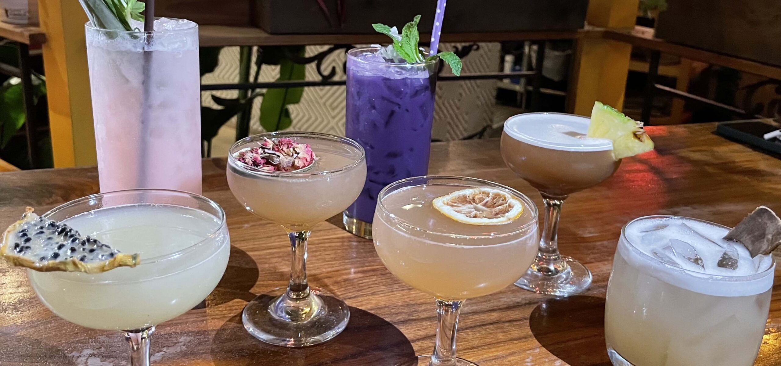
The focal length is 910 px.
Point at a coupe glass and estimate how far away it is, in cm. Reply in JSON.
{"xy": [297, 219], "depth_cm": 59.8}
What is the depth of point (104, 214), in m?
0.540
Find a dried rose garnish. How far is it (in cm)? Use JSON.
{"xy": [278, 155], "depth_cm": 60.8}
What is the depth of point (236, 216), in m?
0.739
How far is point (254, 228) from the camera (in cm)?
72.3
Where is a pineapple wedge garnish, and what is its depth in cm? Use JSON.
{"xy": [618, 131], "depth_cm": 66.3}
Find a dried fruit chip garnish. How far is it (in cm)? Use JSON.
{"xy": [480, 206], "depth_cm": 57.8}
